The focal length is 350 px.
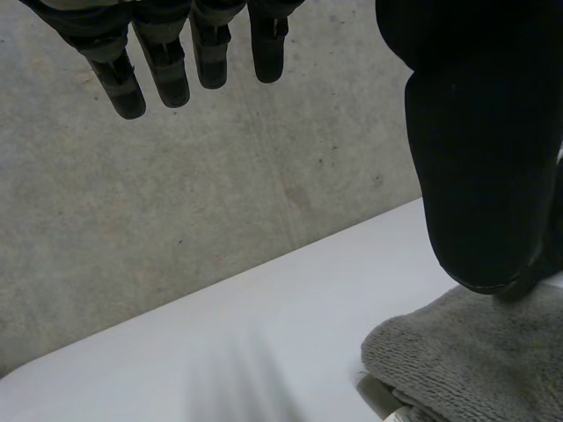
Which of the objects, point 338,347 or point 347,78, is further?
point 347,78

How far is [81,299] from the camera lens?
0.598 meters

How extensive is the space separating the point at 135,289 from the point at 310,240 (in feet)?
1.132

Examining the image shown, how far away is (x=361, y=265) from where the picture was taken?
566 mm

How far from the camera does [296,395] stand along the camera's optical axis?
35.5 cm

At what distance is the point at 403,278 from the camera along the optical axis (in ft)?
1.629

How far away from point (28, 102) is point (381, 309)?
23.93 inches

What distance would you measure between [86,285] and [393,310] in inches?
20.00

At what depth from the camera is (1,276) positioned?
1.827 feet

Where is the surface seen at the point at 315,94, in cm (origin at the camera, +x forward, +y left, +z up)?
(66.8, -6.4, 23.2)

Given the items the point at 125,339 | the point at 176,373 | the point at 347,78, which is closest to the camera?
the point at 176,373

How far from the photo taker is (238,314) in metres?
0.536

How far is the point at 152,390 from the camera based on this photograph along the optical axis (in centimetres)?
42.3

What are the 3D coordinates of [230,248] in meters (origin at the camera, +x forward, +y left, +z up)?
(0.663, 0.100, -0.066)

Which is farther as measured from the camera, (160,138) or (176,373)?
(160,138)

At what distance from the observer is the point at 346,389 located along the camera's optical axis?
1.130 ft

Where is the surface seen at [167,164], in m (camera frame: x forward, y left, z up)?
(0.607, 0.202, 0.087)

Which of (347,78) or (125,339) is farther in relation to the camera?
(347,78)

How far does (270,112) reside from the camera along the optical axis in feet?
2.124

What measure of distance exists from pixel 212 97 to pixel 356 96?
0.941ft

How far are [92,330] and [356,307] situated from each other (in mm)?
468

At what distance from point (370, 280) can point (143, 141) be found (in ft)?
1.437

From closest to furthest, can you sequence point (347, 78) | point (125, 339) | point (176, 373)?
point (176, 373) → point (125, 339) → point (347, 78)
